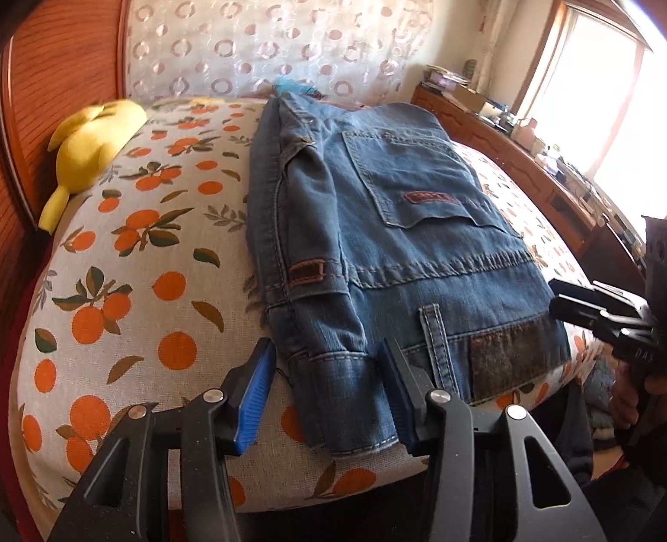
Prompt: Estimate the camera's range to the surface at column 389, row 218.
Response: The surface at column 389, row 218 has a depth from the camera of 0.17 metres.

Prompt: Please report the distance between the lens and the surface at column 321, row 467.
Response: In camera coordinates, the surface at column 321, row 467 has a depth of 0.09 metres.

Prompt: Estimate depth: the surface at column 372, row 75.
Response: From the look of it, the surface at column 372, row 75 is 1.67 metres from the camera.

